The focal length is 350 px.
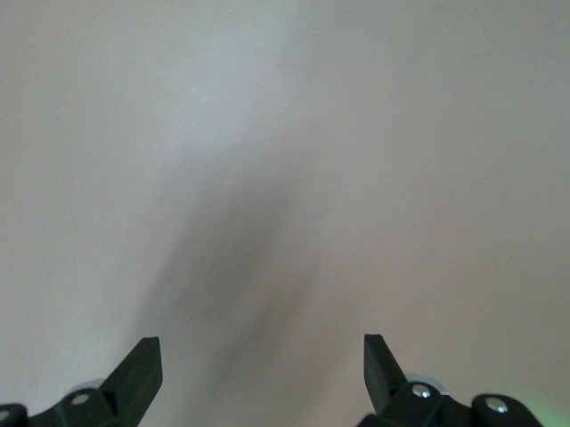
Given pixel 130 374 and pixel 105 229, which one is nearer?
pixel 130 374

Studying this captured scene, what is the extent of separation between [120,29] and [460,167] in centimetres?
39.1

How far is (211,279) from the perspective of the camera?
374 mm

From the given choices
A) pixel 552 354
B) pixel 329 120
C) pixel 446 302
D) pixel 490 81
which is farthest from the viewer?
pixel 552 354

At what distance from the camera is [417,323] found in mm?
428

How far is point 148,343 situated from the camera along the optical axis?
0.14 m

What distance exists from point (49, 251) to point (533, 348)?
60.5 centimetres

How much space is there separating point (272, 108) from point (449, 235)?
0.26 meters

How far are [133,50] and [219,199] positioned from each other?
6.49 inches

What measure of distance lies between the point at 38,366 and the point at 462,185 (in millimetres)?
509

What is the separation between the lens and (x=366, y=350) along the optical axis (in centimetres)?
14.2

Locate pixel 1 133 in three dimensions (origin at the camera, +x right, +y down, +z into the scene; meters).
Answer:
(-0.266, -0.076, 0.318)

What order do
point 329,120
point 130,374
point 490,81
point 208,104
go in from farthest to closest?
point 490,81, point 329,120, point 208,104, point 130,374

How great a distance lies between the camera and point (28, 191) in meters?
0.33

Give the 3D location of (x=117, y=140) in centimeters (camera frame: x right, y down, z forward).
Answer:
(-16.7, -7.4, 33.7)

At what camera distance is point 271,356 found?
0.40 meters

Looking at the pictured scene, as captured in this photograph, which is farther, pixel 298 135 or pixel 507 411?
pixel 298 135

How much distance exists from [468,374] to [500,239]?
0.18 metres

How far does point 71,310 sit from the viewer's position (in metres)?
0.35

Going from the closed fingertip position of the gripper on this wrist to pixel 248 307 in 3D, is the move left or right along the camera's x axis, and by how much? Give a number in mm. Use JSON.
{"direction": "left", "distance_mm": 33}

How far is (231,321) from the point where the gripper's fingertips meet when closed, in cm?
23.4

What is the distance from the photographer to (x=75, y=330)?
0.36 meters

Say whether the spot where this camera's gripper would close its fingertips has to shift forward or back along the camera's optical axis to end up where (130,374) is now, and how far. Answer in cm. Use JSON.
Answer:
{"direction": "back", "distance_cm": 4.5}

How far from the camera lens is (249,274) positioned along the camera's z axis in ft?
1.25

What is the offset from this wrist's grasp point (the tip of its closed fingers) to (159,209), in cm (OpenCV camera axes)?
(-12.0, -6.5, 19.0)

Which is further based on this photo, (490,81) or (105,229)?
(490,81)

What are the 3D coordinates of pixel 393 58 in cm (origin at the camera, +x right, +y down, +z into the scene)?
(11.5, -17.0, 37.2)
